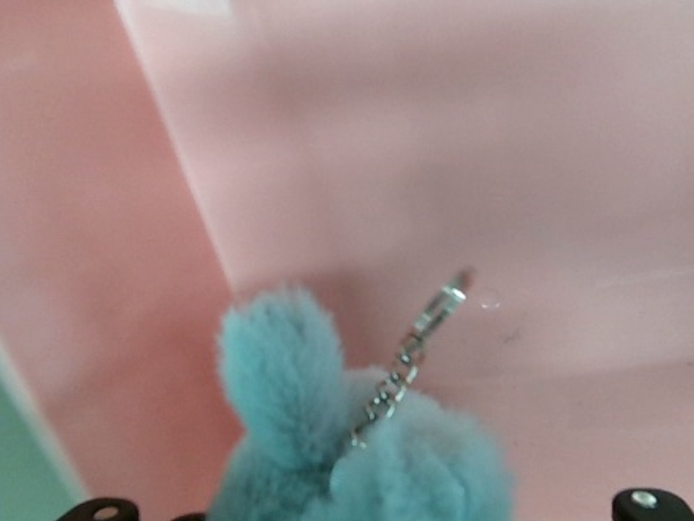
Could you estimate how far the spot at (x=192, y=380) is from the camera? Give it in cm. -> 24.9cm
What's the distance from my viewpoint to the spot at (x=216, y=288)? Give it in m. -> 0.267m
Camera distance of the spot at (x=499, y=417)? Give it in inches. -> 10.4in
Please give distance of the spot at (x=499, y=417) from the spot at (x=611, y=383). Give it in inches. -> 2.0in
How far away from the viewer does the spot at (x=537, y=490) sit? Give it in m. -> 0.277m
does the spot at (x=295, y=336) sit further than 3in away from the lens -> yes
